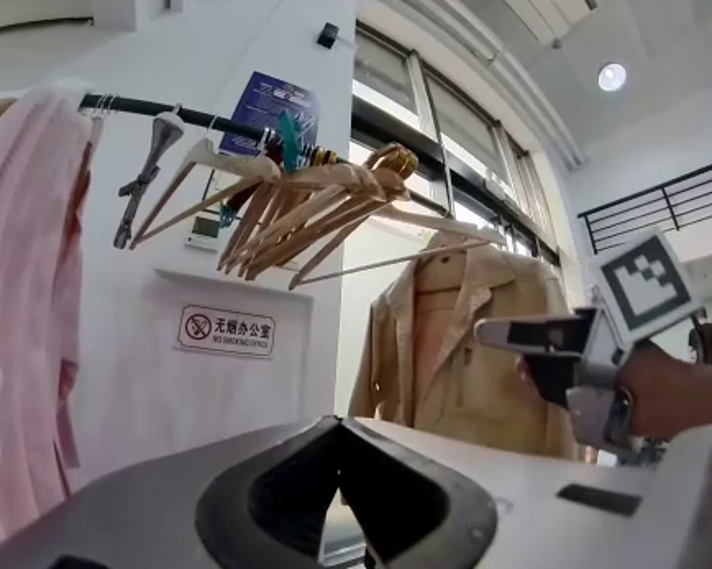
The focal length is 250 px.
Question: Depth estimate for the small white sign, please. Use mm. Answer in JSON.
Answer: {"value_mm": 588}

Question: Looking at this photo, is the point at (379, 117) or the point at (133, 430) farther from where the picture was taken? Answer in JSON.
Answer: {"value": "point at (379, 117)"}

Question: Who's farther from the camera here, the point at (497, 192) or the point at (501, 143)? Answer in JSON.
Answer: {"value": "point at (501, 143)"}

